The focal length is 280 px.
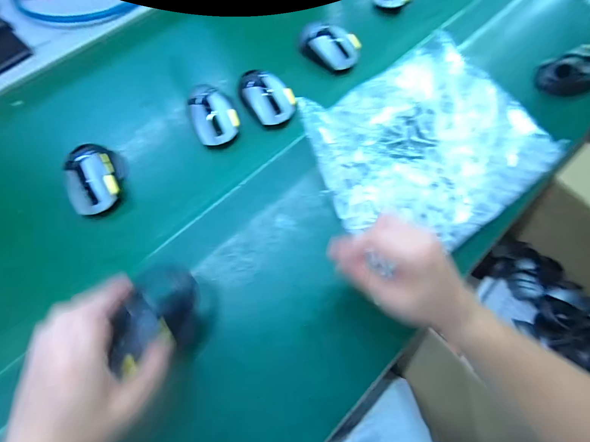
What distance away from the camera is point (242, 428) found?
32.2cm

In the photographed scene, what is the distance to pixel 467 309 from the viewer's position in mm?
260

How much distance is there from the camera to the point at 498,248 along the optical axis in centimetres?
60.7

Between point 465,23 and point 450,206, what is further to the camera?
point 465,23

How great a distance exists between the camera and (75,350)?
0.223 m

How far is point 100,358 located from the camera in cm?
23.3

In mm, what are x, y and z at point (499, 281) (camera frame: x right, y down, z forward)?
(449, 133, 615)

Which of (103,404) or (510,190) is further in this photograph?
(510,190)

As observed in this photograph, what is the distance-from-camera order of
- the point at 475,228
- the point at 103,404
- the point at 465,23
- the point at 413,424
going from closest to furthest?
the point at 103,404 < the point at 475,228 < the point at 413,424 < the point at 465,23

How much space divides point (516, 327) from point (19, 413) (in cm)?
78.5

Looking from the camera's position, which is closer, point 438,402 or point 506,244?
point 438,402

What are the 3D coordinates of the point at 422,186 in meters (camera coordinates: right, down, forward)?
(0.178, -0.048, 0.391)

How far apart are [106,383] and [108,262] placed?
225mm

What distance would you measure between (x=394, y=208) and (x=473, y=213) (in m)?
0.103

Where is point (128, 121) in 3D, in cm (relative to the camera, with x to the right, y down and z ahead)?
(-38.4, -23.0, 64.6)

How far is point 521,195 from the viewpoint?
0.396 m

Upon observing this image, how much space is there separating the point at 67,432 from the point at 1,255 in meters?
0.298

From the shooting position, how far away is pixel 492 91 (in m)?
0.431

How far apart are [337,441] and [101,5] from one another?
904 mm

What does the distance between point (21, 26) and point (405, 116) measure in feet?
2.281

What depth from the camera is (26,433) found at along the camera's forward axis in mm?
216

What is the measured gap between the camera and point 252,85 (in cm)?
44.9

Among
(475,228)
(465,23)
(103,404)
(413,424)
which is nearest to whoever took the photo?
(103,404)
